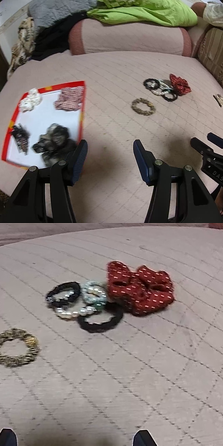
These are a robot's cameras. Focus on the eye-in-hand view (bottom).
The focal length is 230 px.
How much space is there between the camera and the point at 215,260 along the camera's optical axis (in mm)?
373

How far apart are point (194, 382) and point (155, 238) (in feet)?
1.14

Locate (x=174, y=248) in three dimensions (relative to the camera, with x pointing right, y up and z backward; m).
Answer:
(0.124, 0.168, -0.408)

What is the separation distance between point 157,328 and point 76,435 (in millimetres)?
148

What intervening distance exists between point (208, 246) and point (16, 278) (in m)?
0.38

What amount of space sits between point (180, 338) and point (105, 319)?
9.2cm

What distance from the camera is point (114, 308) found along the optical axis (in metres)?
0.28

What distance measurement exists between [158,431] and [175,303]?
6.75 inches

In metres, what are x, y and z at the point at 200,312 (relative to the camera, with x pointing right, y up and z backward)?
(0.112, 0.031, -0.273)

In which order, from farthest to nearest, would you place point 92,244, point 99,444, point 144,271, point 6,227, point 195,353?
point 6,227, point 92,244, point 144,271, point 195,353, point 99,444

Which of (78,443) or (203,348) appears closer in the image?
(78,443)

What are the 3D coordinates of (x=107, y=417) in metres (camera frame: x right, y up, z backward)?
(-0.003, -0.069, -0.182)

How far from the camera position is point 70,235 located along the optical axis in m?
0.50

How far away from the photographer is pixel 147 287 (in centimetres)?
28.6

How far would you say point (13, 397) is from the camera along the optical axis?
200 mm

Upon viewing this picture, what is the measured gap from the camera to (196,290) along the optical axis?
12.04 inches

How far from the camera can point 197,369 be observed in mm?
212

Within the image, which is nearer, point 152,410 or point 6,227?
point 152,410

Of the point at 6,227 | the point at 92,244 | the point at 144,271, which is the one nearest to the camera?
the point at 144,271

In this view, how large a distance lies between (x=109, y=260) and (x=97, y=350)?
0.20 m

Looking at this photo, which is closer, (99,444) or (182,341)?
(99,444)

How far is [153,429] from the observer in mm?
172

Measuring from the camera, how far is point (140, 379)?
210 millimetres
